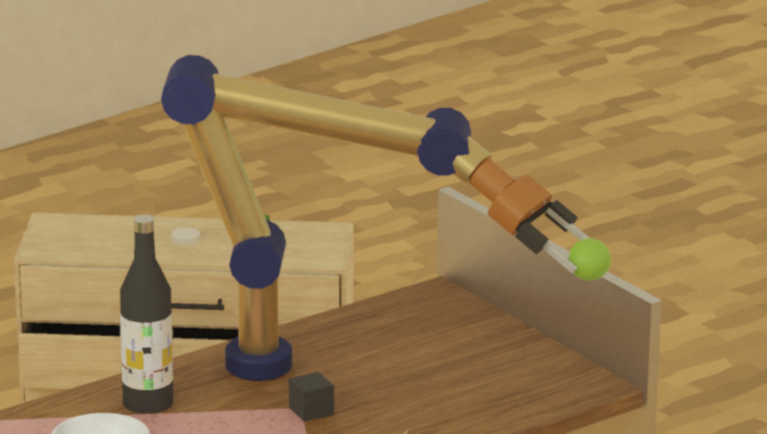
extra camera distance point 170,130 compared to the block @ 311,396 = 3.2 m
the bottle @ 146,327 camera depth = 4.8 m
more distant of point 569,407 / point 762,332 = point 762,332
